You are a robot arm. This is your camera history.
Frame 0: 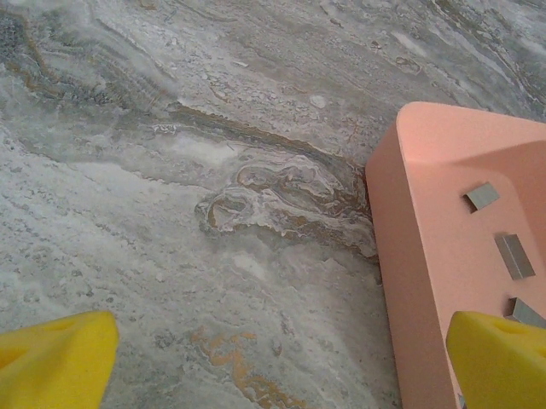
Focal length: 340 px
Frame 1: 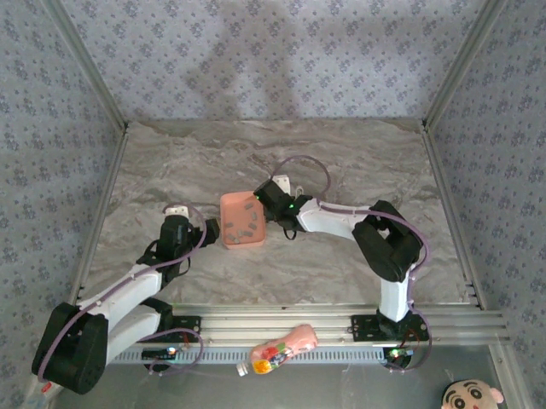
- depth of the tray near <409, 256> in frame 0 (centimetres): 14.5
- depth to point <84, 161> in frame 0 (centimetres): 15.6
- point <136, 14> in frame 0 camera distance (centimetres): 20.1
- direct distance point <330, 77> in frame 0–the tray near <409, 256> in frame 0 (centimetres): 13.6
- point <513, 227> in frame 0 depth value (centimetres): 21.2
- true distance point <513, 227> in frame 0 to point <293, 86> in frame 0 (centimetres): 16.7
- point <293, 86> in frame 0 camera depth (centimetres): 21.2
